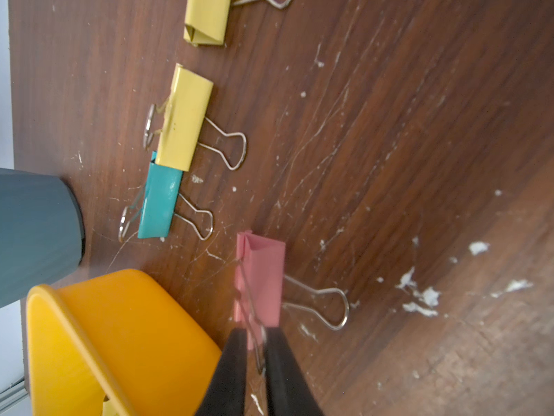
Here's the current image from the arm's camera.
Compute the lateral displacement of the box at (125, 324) from the center of the fingertips. Report lengths in mm. Answer in JSON. Use signs: + is right.
Answer: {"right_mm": -71}
Along the approach vector, what's the offset from the TCP to the box at (125, 324)? Report lengths in mm. Answer in JSON.
Answer: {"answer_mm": 31}
